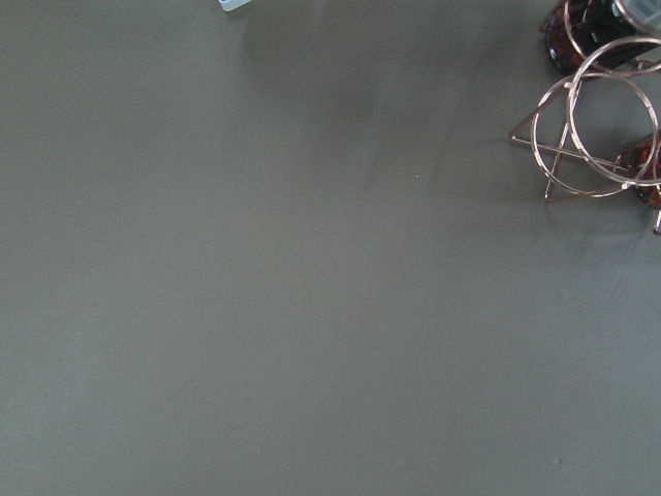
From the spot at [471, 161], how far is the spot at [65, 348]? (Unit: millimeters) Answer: 409
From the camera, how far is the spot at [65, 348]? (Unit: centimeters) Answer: 44.9
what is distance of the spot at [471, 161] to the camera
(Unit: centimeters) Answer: 41.8
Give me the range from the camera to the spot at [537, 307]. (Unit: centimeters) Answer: 41.8
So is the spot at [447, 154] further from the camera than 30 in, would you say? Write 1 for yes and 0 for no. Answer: 0
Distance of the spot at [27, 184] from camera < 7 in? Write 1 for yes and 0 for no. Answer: 0
